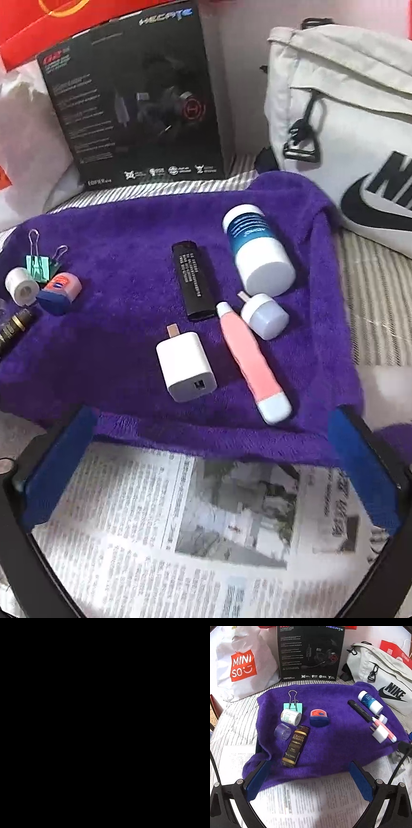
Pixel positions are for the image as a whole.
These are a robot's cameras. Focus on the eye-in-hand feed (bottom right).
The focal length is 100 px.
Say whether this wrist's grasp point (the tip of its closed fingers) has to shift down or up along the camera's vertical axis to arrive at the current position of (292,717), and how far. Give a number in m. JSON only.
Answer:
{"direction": "up", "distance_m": 0.062}

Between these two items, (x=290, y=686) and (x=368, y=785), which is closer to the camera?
(x=368, y=785)

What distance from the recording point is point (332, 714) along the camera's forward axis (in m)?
0.217

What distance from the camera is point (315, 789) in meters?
0.125

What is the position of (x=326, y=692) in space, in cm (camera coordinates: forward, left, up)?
(25.1, -4.4, 9.5)

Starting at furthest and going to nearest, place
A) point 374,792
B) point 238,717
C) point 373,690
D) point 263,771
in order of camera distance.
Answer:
point 373,690
point 238,717
point 263,771
point 374,792

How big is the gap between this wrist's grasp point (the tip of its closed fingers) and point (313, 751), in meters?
0.033

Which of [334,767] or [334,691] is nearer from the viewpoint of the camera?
[334,767]

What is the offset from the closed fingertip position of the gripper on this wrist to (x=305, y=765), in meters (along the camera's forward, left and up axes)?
(0.016, 0.006, -0.018)

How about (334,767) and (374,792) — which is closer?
(374,792)

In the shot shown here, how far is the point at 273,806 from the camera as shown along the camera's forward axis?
0.332ft

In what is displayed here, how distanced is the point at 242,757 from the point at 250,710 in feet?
0.456

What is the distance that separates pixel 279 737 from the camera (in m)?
0.162

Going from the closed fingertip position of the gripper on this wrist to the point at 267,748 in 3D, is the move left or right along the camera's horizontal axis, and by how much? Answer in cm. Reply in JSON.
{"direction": "left", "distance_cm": 6.7}

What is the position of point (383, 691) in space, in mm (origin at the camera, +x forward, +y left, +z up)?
(247, -257, 132)

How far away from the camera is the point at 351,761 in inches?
3.95

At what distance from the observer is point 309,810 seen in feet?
0.335

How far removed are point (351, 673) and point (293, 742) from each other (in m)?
0.363

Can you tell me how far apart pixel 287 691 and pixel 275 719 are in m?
0.083

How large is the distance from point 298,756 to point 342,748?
0.079m

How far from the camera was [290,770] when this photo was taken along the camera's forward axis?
11.2 cm

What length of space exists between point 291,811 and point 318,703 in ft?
0.774

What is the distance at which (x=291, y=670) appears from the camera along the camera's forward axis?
0.938 feet

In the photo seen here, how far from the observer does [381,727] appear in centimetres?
16.5

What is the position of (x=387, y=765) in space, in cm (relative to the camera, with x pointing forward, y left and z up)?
(14.5, -16.8, -7.9)

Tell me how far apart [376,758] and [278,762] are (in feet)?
0.606

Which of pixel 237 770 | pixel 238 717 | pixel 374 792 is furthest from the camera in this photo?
pixel 238 717
